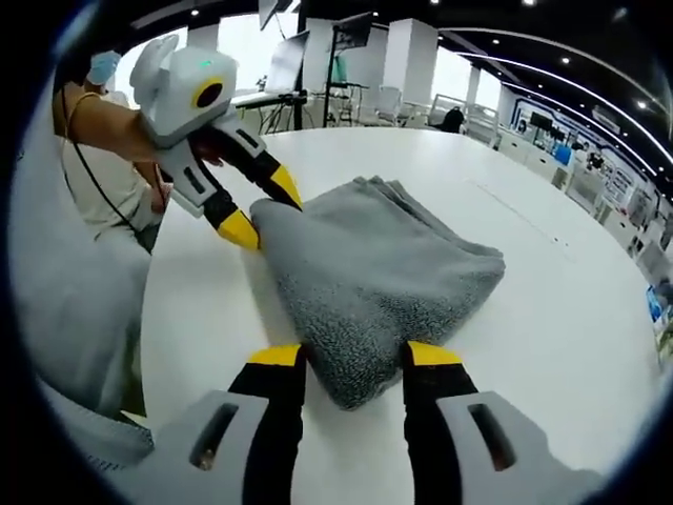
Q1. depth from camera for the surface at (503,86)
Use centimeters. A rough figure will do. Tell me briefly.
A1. From where the picture was taken, the surface at (503,86) is about 395 centimeters away.

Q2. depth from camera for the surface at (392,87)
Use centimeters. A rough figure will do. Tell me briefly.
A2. From where the picture was taken, the surface at (392,87) is about 276 centimeters away.

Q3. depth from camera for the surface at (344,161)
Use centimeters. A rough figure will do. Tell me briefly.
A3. From where the picture was taken, the surface at (344,161) is about 42 centimeters away.

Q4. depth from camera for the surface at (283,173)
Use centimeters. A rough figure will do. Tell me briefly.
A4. From where the picture was taken, the surface at (283,173) is about 20 centimeters away.

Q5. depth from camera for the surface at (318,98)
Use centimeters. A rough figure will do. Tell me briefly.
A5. From where the picture was taken, the surface at (318,98) is about 183 centimeters away.

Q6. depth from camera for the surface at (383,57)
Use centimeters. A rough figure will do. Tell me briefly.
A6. From where the picture was taken, the surface at (383,57) is about 348 centimeters away.

